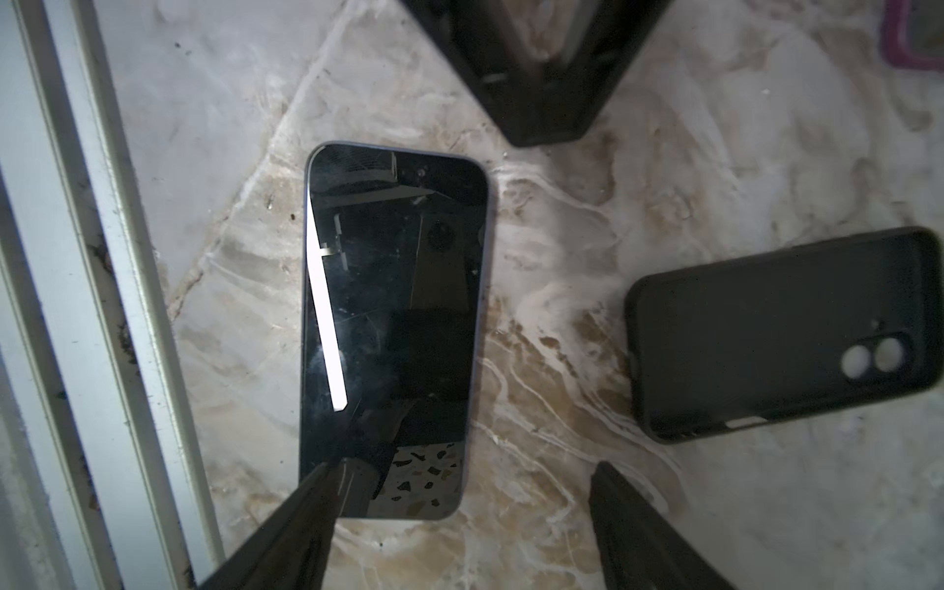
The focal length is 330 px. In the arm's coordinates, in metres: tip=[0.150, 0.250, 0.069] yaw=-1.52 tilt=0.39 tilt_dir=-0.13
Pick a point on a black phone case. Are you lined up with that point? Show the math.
Black phone case: at (742, 330)
Spot straight below the gripper: (453, 406)
Gap right in the image ≈ 0.138 m
Gap up in the image ≈ 0.028 m
Image right, in the arm's axes = (cos(yaw), sin(yaw)) = (cos(-1.52), sin(-1.52)) = (0.051, -0.999)
Image up, in the arm's axes = (-sin(yaw), cos(yaw)) = (0.999, 0.051)
Move = gap right · image right + gap up · image up = 0.138 · (0.051, -0.999) + 0.028 · (0.999, 0.051) = (0.035, -0.136) m
Goal = tip + move = (0.150, 0.250) + (0.035, -0.136) = (0.185, 0.114) m
Distance to move = √(0.035² + (-0.136)²) = 0.140 m
Lined up (within 0.02 m)? 0.140 ≥ 0.02, so no
